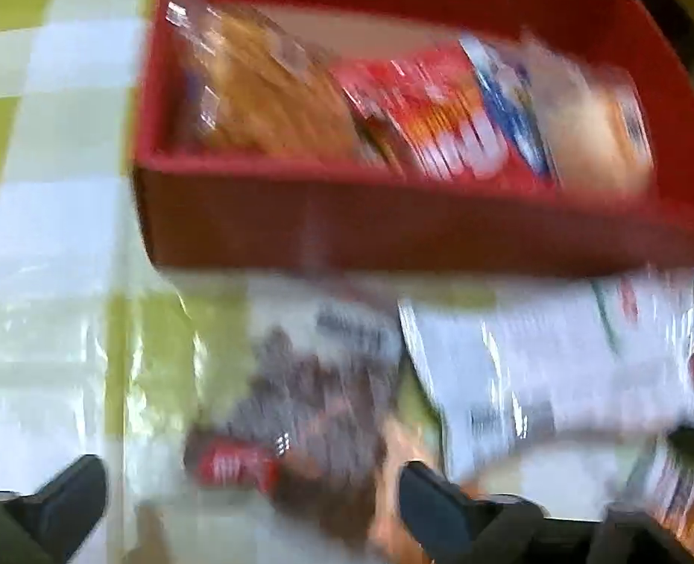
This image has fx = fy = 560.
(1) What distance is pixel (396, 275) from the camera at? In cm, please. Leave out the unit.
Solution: 23.4
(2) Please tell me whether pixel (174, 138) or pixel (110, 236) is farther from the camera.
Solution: pixel (110, 236)
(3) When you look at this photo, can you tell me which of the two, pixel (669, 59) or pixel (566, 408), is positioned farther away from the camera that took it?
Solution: pixel (669, 59)
